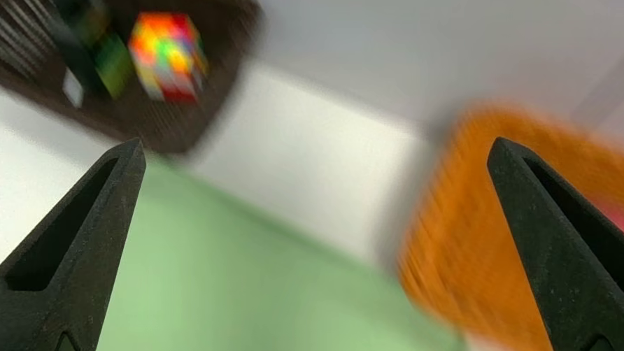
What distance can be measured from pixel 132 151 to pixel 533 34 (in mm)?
342

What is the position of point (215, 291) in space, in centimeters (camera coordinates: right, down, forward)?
(-9.1, 10.9, 41.9)

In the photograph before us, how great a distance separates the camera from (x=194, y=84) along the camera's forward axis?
19.72 inches

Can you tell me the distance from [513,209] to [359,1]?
33.2 centimetres

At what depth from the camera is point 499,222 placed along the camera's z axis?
44.7 cm

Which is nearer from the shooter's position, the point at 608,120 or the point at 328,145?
the point at 608,120

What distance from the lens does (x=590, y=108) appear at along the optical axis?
1.273 ft

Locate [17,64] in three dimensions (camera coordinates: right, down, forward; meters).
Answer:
(-0.341, -0.129, 0.497)

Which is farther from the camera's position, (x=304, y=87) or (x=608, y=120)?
(x=304, y=87)

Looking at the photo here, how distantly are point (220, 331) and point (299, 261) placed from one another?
0.315 feet

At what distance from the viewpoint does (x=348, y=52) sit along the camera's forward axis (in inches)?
18.10

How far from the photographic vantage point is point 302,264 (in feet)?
1.419

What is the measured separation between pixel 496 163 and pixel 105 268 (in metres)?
0.099

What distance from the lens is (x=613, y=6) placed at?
31.6 centimetres

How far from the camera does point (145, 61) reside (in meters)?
0.471

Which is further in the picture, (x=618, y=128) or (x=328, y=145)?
(x=328, y=145)

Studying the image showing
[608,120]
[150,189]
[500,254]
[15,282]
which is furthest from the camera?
[150,189]

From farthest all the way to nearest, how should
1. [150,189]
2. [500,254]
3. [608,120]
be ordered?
1. [150,189]
2. [500,254]
3. [608,120]

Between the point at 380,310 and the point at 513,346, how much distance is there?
0.395 ft

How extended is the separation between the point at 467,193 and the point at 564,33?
0.526 ft

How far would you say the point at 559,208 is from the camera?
0.096 meters

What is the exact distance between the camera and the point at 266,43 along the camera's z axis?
503mm

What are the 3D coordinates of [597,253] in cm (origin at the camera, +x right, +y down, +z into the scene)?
(5.4, 1.5, 9.1)
